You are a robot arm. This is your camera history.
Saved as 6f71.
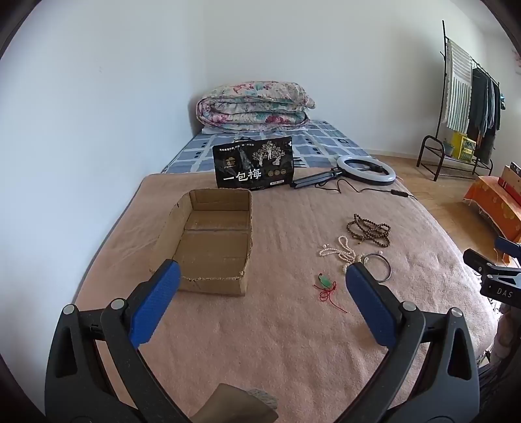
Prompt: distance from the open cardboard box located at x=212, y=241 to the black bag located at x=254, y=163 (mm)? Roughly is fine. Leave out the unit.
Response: 263

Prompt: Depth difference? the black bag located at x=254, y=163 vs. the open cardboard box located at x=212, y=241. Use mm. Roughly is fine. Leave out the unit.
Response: 148

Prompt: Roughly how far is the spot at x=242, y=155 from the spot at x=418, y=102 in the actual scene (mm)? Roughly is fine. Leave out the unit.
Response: 2158

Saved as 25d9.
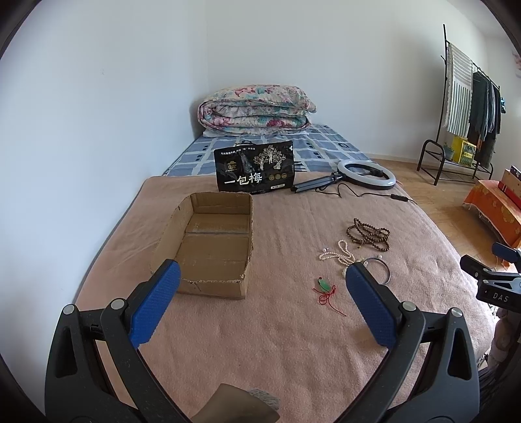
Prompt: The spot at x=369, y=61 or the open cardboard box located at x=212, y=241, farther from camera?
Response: spot at x=369, y=61

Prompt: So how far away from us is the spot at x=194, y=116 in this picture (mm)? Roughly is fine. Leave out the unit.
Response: 1197

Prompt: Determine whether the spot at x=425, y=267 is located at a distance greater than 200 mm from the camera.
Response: yes

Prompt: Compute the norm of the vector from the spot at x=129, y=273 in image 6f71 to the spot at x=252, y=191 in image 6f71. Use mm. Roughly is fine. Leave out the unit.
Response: 410

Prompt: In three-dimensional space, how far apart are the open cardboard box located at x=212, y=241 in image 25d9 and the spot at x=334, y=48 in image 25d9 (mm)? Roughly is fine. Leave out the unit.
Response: 1830

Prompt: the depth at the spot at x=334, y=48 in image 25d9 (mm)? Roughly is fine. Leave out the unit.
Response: 1261

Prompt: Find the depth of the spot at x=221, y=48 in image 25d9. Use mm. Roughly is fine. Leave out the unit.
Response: 1267

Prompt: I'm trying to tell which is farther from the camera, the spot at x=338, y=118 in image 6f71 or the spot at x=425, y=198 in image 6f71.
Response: spot at x=338, y=118 in image 6f71

